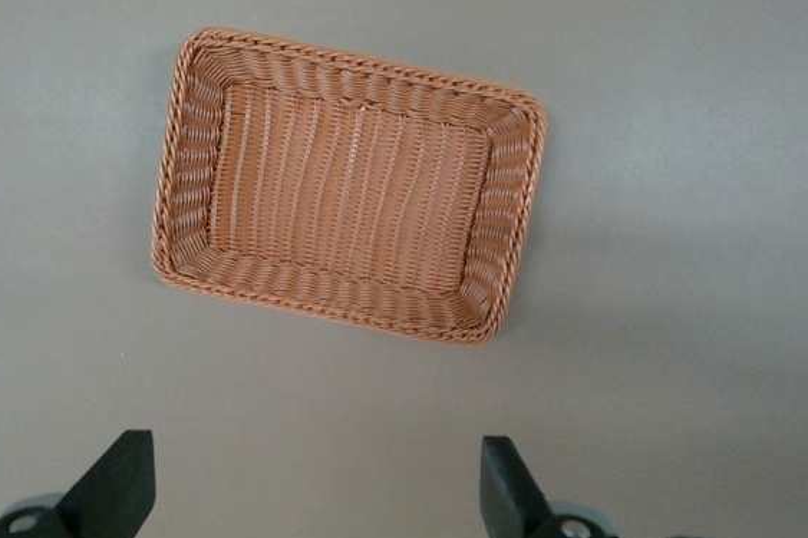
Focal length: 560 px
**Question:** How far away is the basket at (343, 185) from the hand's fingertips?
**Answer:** 43.1 centimeters

